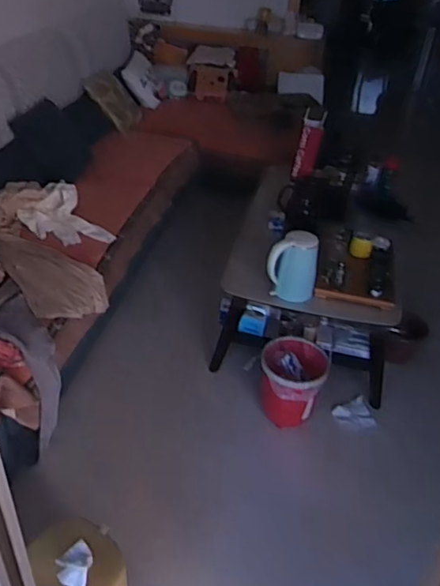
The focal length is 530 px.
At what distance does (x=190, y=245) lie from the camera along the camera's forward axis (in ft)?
8.311

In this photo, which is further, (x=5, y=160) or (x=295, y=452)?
(x=5, y=160)

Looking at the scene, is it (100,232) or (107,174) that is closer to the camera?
(100,232)

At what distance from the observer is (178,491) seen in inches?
85.56

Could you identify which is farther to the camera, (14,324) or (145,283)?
(145,283)

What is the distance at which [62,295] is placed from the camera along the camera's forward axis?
1887 millimetres

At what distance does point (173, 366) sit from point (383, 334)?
2.878 feet

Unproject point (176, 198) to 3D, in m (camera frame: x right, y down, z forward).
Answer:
(-0.234, -0.508, 2.844)

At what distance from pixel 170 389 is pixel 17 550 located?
71.71 inches

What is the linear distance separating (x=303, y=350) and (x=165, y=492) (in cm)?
83.1

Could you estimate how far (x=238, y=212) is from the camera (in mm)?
2594

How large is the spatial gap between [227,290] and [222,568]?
104.1 cm

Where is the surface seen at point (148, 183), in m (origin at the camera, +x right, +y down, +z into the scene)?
(-0.377, -0.574, 2.773)

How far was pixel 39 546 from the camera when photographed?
1.346 meters

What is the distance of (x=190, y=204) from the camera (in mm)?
2788

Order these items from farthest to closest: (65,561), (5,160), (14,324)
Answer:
1. (5,160)
2. (14,324)
3. (65,561)

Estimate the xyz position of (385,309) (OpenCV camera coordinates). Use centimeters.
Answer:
(59.8, 5.8, 194.1)

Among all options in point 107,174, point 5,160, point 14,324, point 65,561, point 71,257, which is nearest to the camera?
point 65,561

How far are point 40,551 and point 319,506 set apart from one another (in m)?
0.948

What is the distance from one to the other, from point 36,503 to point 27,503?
39mm

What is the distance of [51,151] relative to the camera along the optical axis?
273.9cm

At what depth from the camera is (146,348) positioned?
2.340m

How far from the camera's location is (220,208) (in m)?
2.682
